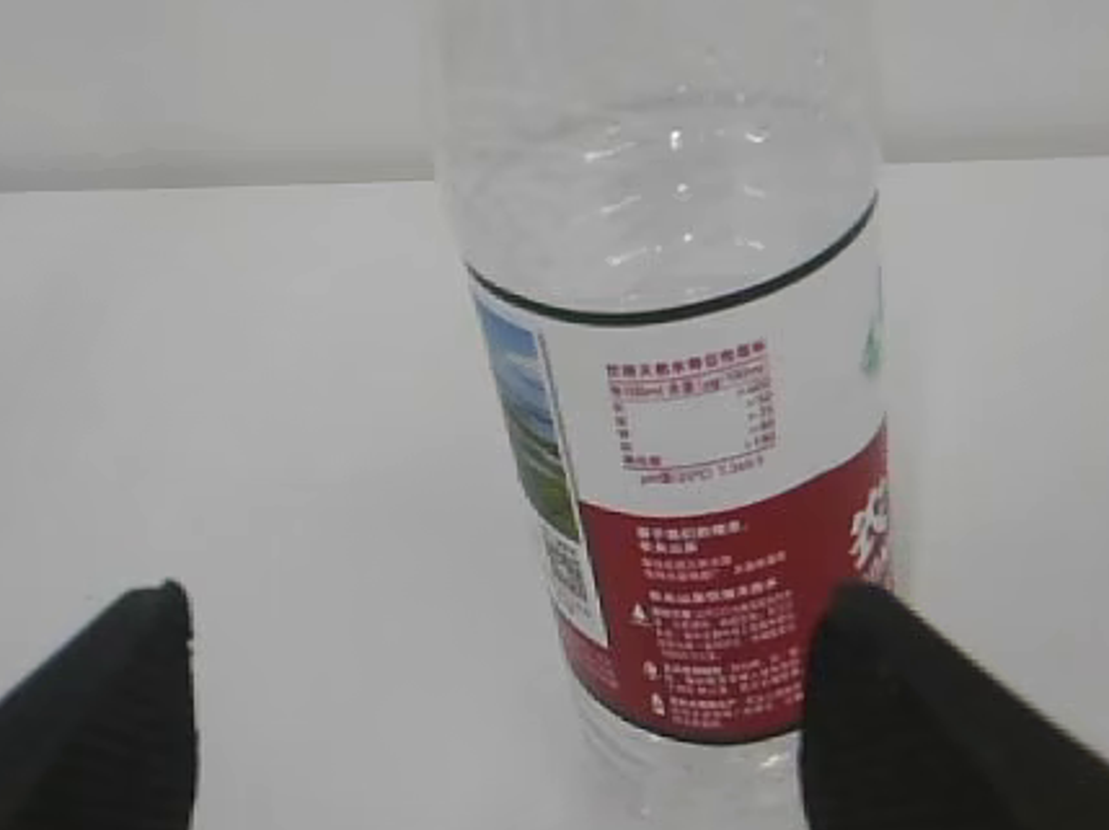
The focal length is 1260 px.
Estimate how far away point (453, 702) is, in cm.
28.1
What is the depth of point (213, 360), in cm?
41.3
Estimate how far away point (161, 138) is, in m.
0.52
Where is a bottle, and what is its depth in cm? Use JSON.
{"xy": [660, 159], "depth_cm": 16.5}
